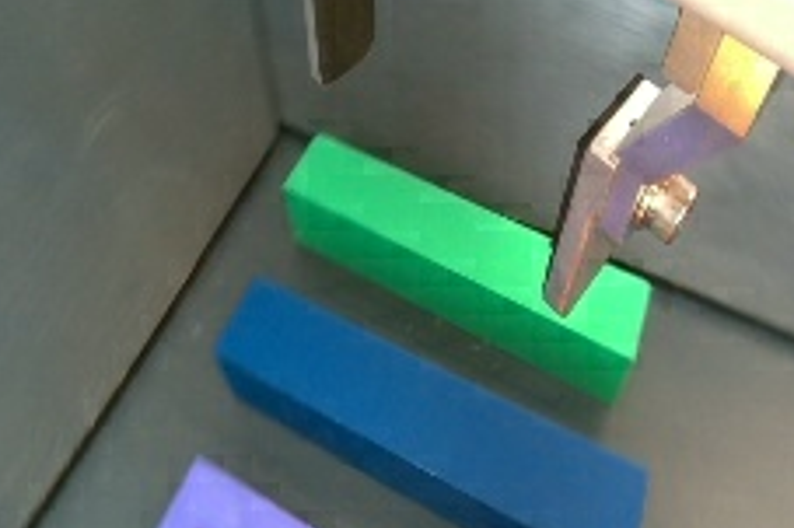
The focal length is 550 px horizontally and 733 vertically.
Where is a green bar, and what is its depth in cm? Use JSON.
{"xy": [438, 250], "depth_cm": 28.9}
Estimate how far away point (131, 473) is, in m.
0.275
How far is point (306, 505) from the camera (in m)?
0.266
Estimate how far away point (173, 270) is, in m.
0.318
